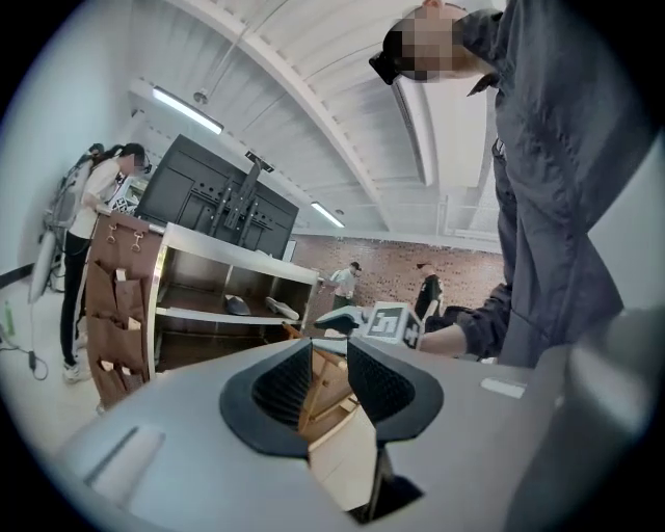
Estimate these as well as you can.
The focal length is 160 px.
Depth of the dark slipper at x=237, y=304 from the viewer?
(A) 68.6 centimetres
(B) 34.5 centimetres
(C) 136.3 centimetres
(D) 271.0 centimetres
A
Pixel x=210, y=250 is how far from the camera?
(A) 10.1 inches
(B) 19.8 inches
B
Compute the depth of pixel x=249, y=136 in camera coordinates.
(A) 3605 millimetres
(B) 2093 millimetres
B
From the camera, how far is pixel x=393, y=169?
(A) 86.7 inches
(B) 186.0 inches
A
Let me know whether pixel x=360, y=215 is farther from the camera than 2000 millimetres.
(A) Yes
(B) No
A
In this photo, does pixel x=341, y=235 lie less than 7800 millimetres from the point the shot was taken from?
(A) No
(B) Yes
B
